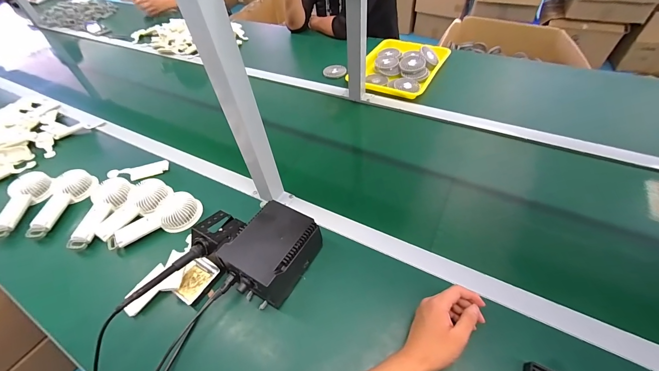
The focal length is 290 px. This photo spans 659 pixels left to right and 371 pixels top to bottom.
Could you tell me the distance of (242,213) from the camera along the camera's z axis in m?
0.626

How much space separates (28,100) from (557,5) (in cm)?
269.9

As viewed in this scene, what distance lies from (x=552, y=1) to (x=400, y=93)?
1770mm

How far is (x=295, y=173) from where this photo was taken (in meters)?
1.005

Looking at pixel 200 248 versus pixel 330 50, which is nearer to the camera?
pixel 200 248

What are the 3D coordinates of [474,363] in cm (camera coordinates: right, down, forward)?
(21.0, 25.8, 41.8)

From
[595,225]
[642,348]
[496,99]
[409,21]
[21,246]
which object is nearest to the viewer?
[642,348]

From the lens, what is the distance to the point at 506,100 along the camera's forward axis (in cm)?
188.7

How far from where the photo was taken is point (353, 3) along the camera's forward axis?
674mm

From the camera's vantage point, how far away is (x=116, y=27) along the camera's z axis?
1.623m

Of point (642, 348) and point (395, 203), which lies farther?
point (395, 203)

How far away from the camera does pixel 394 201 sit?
0.751m

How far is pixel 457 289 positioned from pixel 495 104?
6.398ft

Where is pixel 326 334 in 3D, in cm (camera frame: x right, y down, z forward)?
(-0.5, 24.3, 47.1)

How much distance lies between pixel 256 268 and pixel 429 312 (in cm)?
26.1

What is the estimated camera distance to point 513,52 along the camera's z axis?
4.454 ft

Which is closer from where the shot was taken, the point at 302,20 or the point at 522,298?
the point at 522,298

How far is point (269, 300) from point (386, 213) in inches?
15.54

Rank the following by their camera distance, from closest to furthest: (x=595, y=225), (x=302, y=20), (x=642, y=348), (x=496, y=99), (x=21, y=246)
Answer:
(x=642, y=348) < (x=21, y=246) < (x=595, y=225) < (x=302, y=20) < (x=496, y=99)

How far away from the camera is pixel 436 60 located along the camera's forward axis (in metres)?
0.918

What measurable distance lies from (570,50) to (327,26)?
98.0cm

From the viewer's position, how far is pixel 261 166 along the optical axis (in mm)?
553

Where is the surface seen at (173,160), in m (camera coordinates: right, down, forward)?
(-0.410, -0.066, 0.757)
